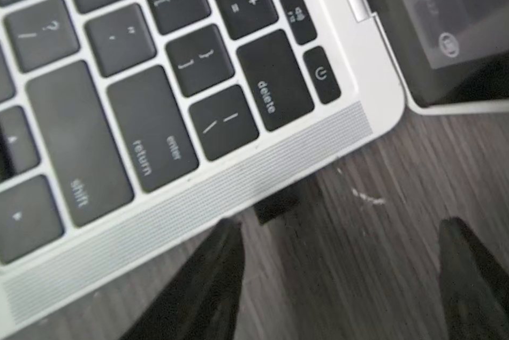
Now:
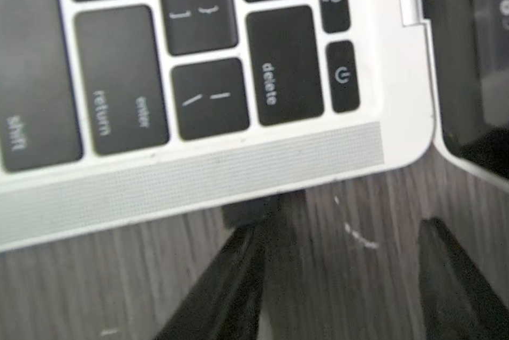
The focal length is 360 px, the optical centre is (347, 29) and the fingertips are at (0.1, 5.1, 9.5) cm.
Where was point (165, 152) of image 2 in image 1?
[197, 174]
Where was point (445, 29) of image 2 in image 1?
[388, 15]
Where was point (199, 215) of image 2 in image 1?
[240, 218]
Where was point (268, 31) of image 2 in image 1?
[256, 57]
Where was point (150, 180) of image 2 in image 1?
[191, 201]
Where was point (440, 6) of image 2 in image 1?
out of view
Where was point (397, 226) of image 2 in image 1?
[397, 180]
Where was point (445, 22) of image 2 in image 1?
[388, 10]
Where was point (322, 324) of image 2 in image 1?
[356, 282]
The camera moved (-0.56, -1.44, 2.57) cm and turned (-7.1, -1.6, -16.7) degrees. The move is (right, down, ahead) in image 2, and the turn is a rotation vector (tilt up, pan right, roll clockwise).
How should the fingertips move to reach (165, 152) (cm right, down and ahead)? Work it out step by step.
Same point in image 1: (197, 174)
Lens distortion: small
Without the rotation = (197, 174) rotated by (7.1, 1.6, 16.7) degrees = (186, 79)
Disparity in y = 79 - 152 = -73 px
Pixels from centre = 79 - 29 = 50 px
Depth = (focal length * move down - pixels from centre * move ahead) / disparity = (360 * (-1.44) - 50 * 2.57) / (-73) = (-518.4 - 128.5) / (-73) = -646.9 / (-73) = 8.9 cm
Right of the camera: about -4.5 cm
Down from the camera: about 2.8 cm
From the fingertips = (right, down, depth) - fingertips = (-4.5, 2.8, 8.9) - (0.1, 5.1, 9.5) = (-4.6, -2.3, -0.6) cm
Would the fingertips close on that exact spot? no
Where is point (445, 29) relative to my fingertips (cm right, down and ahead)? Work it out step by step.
Same point in image 1: (388, 15)
Lens distortion: small
Without the rotation = (388, 15) rotated by (7.1, 1.6, 16.7) degrees = (407, -16)
Disparity in y = -16 - 29 = -45 px
Pixels from centre = -16 - 29 = -45 px
Depth = (focal length * move down - pixels from centre * move ahead) / disparity = (360 * (-1.44) - (-45) * 2.57) / (-45) = (-518.4 - (-115.65)) / (-45) = -402.75 / (-45) = 8.9 cm
Right of the camera = (x - centre x) * depth / focal length = (445 - 347) * 8.9 / 360 = 2.4 cm
Down from the camera = (y - centre y) * depth / focal length = (29 - 29) * 8.9 / 360 = 0.0 cm
From the fingertips = (right, down, depth) - fingertips = (2.4, 0.0, 8.9) - (0.1, 5.1, 9.5) = (2.3, -5.1, -0.6) cm
Would the fingertips close on that exact spot? no
